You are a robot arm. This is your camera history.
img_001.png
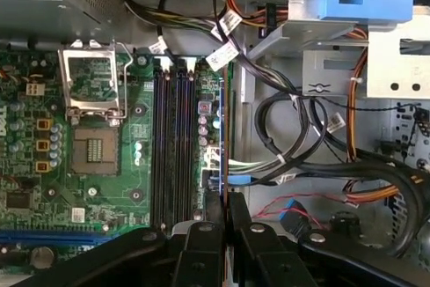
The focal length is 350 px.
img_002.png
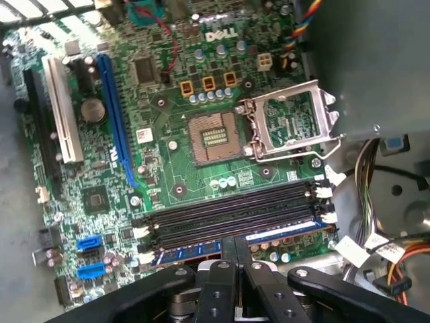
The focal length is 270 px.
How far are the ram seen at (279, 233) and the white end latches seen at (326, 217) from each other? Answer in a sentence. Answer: I'd say 44 millimeters.
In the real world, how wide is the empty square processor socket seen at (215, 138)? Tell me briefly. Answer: 40 millimeters wide.
